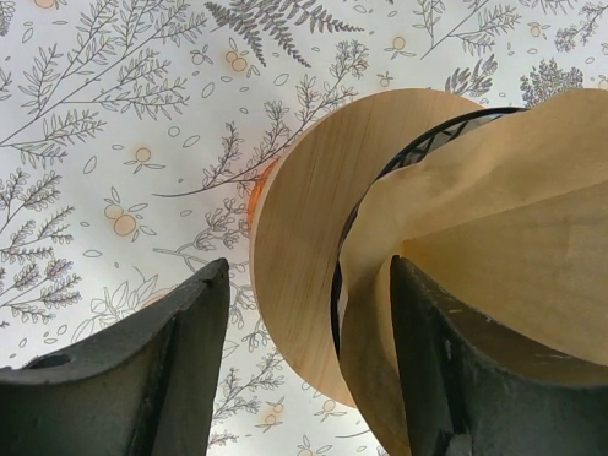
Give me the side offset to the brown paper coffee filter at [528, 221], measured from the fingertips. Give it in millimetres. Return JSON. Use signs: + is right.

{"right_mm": 67}

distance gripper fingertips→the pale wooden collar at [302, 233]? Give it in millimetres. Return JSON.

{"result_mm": 18}

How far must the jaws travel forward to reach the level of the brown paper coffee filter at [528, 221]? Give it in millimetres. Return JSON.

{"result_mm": 10}

